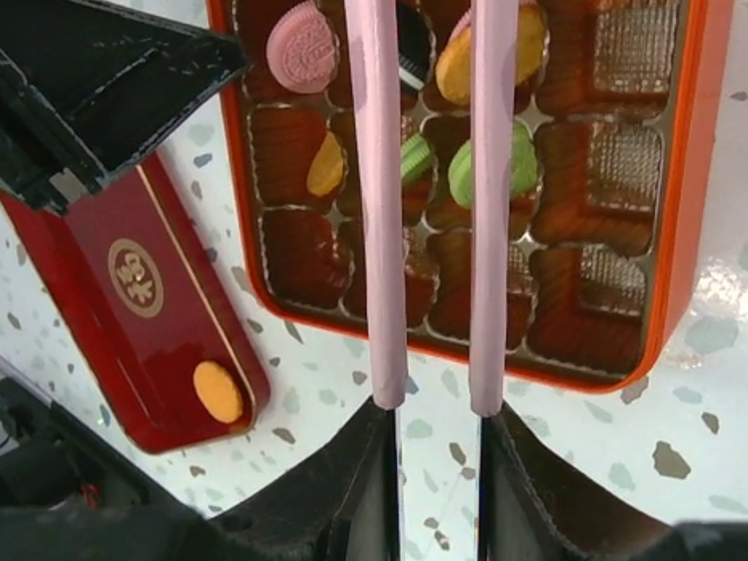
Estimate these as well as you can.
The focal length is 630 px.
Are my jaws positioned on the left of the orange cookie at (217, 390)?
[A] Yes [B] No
[B] No
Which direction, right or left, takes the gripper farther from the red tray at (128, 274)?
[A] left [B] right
[B] right
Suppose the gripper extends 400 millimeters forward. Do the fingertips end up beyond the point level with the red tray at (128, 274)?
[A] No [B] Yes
[B] Yes
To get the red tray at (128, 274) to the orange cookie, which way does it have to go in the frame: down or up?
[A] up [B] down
[B] down
